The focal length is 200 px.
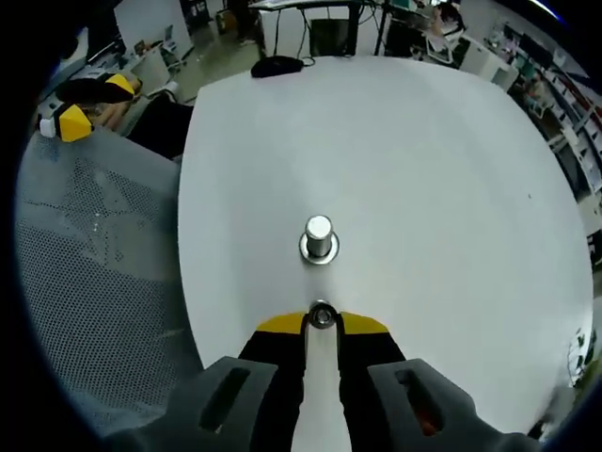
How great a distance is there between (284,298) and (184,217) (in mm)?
162

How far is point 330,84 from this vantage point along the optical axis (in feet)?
1.007

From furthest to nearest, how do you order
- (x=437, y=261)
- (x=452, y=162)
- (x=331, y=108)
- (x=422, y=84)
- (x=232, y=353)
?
(x=422, y=84) → (x=331, y=108) → (x=452, y=162) → (x=437, y=261) → (x=232, y=353)

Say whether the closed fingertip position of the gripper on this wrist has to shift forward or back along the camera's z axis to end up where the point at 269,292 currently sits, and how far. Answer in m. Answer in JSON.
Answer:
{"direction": "forward", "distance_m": 0.057}

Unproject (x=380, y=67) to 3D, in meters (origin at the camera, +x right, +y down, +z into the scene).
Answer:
(0.159, -0.381, 0.345)

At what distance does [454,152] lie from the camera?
0.247m

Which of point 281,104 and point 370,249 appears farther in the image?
point 281,104

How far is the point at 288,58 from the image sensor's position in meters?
0.312

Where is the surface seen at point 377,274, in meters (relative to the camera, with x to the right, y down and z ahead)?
(0.064, 0.049, 0.189)

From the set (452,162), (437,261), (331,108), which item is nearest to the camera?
(437,261)

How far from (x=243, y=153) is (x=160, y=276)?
0.199 metres

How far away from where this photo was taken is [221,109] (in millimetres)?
292

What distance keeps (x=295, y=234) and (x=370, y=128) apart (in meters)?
0.190

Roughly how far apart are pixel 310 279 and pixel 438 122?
0.339 m

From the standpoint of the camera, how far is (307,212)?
0.701 feet

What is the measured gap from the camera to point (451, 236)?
0.200 m

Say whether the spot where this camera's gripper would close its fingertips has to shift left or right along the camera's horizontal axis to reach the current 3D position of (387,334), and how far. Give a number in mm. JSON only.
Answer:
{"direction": "right", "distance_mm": 22}

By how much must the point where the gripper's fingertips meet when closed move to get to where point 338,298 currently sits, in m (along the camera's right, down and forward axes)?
(0.012, 0.015, 0.054)

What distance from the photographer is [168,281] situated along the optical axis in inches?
7.85

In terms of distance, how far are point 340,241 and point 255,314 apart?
11.4 cm

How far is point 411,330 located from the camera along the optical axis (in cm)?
16.6

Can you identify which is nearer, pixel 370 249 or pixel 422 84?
pixel 370 249

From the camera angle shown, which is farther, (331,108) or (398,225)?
(331,108)

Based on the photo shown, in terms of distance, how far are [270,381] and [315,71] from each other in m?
0.473

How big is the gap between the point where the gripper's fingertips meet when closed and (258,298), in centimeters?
8.8

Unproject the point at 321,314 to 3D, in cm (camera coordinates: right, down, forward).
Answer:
(0.5, 5.8, 12.2)

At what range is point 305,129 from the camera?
0.850 feet
